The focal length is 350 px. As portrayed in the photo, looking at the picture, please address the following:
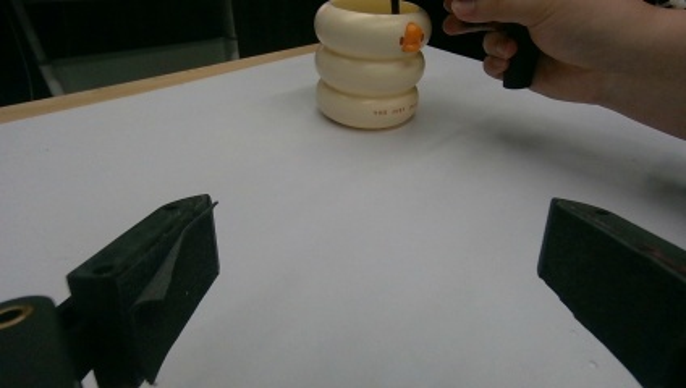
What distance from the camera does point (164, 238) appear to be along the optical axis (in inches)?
2.75

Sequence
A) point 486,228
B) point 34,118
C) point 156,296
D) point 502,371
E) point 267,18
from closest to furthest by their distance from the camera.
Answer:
point 156,296
point 502,371
point 486,228
point 34,118
point 267,18

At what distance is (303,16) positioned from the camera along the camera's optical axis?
2030 millimetres

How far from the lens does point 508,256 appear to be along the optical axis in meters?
0.215

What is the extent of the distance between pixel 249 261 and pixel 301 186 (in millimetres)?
77

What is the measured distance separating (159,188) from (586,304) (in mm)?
254

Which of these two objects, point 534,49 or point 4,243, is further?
point 534,49

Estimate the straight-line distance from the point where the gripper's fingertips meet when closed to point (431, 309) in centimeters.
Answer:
9.4

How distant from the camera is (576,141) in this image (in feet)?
1.110

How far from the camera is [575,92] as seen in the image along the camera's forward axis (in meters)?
0.272

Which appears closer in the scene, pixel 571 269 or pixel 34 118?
pixel 571 269

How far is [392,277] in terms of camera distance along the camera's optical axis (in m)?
0.198

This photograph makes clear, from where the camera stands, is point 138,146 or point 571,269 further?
point 138,146

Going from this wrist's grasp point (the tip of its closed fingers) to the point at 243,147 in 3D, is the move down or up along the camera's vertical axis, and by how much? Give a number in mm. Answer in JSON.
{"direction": "up", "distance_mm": 47}

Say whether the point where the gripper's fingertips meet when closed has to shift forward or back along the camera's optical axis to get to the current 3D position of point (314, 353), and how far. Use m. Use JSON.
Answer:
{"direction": "forward", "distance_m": 0.047}

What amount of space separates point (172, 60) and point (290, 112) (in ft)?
5.140

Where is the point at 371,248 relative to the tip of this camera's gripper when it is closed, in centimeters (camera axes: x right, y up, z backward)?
(0.7, -2.5, -10.1)

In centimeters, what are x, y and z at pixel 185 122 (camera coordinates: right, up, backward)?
(-15.0, 6.9, -33.2)

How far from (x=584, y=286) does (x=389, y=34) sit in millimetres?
244

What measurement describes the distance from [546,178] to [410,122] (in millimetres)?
133

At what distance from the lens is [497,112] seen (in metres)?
0.381

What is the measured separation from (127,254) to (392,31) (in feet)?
0.868

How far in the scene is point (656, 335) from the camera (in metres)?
0.065

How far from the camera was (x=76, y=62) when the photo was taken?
1366mm

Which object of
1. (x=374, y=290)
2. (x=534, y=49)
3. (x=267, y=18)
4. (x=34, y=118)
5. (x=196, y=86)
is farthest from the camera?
(x=267, y=18)

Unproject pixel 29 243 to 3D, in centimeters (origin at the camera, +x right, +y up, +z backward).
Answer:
(-18.2, -2.8, -20.3)

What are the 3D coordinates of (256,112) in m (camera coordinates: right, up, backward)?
(-0.088, 0.083, -0.354)
